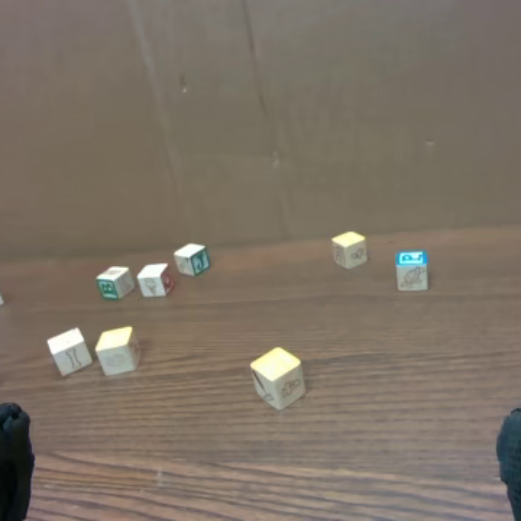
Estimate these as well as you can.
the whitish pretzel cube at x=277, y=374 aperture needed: 4.0 cm
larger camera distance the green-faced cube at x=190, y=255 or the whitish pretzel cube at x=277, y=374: the green-faced cube
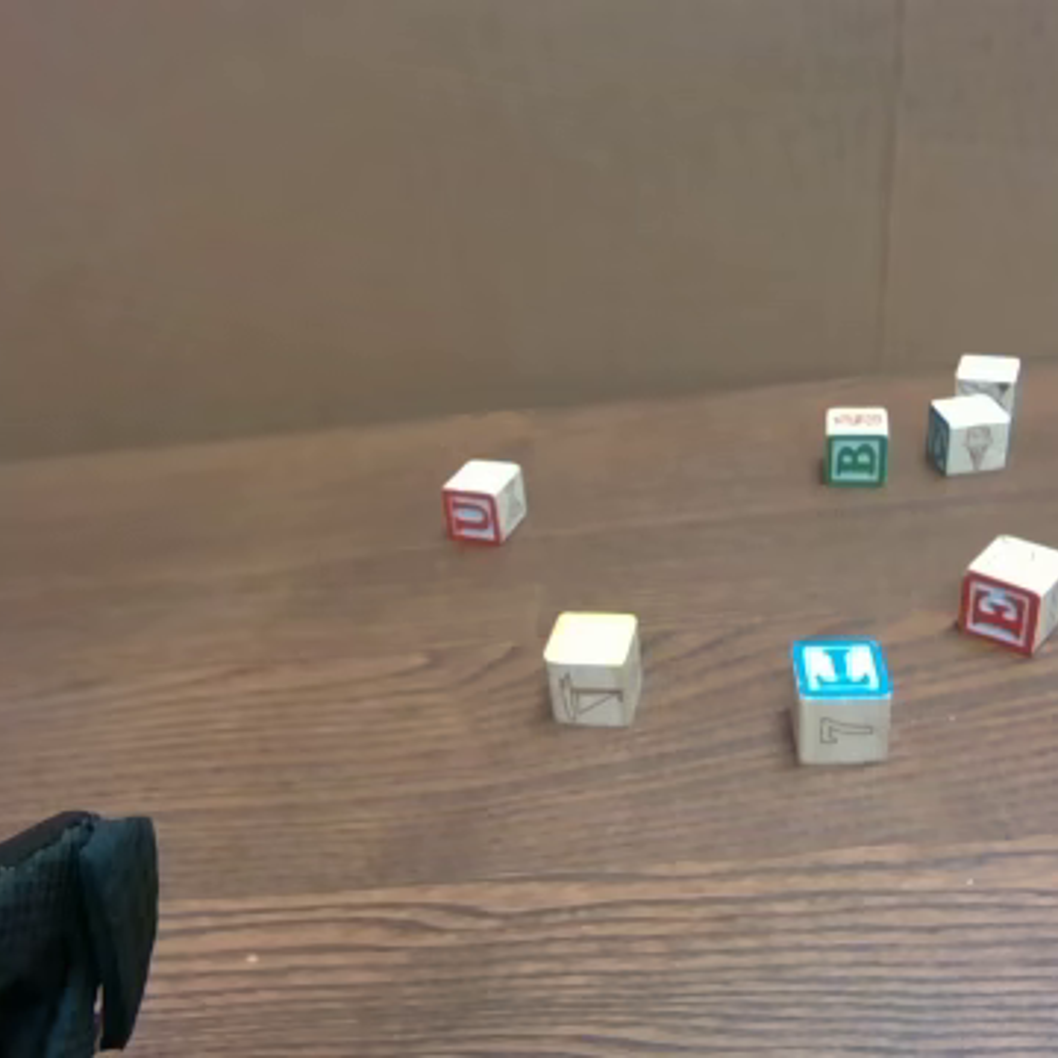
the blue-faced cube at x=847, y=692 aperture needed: 3.0 cm
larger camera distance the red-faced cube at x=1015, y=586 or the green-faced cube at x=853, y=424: the green-faced cube
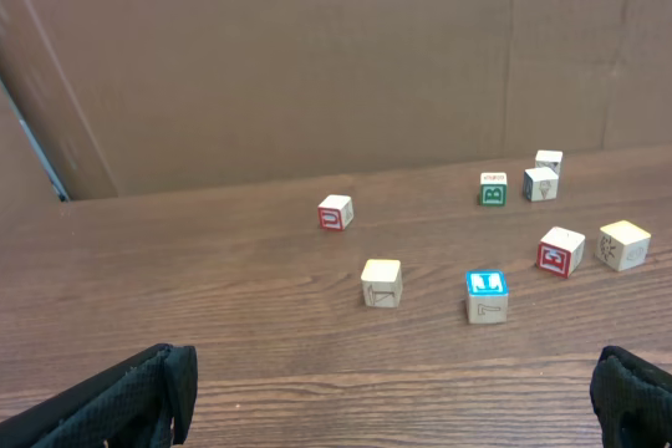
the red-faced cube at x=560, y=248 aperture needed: 3.7 cm
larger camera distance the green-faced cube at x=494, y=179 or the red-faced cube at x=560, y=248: the green-faced cube
